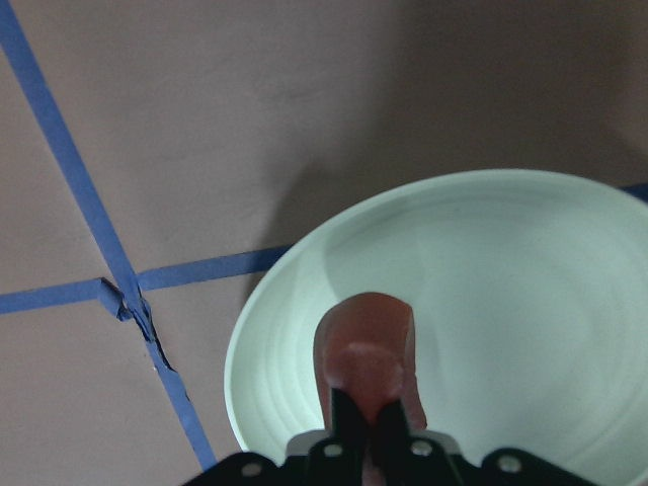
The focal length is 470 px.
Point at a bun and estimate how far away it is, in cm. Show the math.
Location: (368, 345)
Edge pixels: (315, 370), (415, 358)
Apparent size = √((415 - 315)² + (370 - 358)²) = 101 px
Real size ≈ 3.3 cm
Distance from the camera = focal length · real size / apparent size = 470 · 3.3 / 101 = 15.4 cm
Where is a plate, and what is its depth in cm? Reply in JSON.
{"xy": [507, 294], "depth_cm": 21.2}
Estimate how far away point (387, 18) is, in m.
0.169
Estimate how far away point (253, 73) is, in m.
0.179
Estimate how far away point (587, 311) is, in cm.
21.5
